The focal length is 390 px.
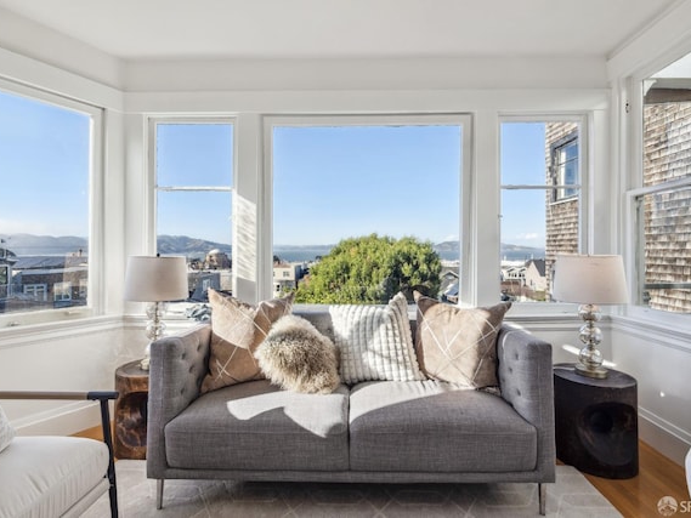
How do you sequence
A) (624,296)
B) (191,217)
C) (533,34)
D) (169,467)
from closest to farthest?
1. (169,467)
2. (624,296)
3. (533,34)
4. (191,217)

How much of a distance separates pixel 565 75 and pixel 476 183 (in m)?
1.02

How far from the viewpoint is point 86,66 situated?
274cm

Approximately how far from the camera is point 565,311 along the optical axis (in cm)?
288

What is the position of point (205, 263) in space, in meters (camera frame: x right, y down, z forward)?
(-1.08, 0.04, 3.01)

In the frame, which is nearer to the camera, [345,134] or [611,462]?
[611,462]

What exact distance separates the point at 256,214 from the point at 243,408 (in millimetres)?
1495

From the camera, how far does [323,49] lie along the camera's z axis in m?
2.73

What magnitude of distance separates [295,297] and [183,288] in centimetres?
87

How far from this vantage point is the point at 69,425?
258 centimetres

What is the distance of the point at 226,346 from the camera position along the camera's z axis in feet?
7.13

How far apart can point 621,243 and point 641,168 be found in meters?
0.52

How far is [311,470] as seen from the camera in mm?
1773

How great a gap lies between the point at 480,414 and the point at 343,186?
185cm

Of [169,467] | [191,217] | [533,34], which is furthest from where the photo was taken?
[191,217]

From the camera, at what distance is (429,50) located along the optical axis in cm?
273

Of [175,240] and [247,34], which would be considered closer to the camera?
[247,34]

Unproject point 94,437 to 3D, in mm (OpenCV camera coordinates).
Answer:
(-1625, 1154, 2532)

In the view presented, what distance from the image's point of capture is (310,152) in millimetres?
2975

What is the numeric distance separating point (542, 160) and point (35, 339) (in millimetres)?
3683

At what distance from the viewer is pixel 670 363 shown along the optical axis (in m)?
2.27

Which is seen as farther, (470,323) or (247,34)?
(247,34)

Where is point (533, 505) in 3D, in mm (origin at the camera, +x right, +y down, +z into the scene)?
(900, 1177, 1840)
